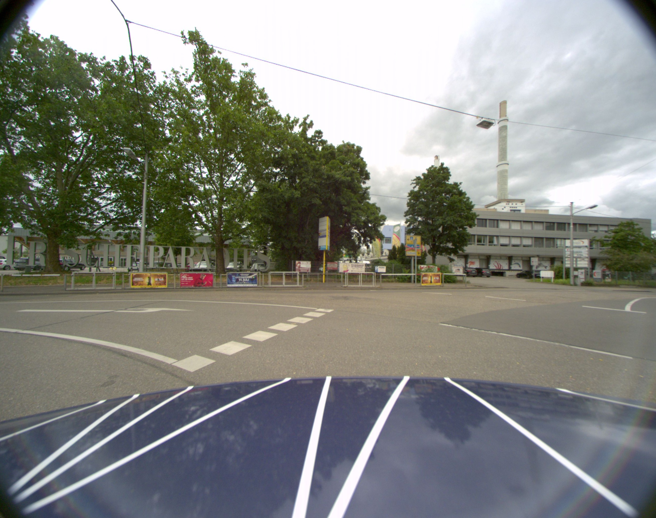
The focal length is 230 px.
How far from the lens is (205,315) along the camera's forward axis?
6.99 meters

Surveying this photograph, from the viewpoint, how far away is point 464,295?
43.4 ft

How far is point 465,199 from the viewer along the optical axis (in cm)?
2069

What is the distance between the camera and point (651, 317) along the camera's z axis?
8.05 meters

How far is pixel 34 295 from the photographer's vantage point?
38.8ft

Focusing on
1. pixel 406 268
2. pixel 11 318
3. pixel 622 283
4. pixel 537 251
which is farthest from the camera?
pixel 537 251

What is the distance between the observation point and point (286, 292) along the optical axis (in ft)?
44.7

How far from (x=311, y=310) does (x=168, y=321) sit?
4102 millimetres

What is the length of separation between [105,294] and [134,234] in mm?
14840

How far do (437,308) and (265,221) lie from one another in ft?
40.1

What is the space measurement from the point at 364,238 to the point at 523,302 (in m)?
13.4

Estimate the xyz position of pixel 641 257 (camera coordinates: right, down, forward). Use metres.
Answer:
(38.06, -0.54, 28.08)

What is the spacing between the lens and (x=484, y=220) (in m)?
44.1

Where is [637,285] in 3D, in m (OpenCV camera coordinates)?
(37.13, 2.86, 27.74)

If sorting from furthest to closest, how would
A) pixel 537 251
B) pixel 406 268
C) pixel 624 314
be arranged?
1. pixel 537 251
2. pixel 406 268
3. pixel 624 314

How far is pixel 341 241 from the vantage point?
20589 millimetres

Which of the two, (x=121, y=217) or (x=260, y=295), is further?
(x=121, y=217)

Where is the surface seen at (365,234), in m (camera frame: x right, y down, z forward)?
(3.28, -2.45, 21.13)

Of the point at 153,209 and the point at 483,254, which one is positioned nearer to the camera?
the point at 153,209

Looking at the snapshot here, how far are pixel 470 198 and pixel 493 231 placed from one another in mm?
29628

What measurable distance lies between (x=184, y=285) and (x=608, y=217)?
74.3m

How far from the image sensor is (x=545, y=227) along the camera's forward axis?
45560mm
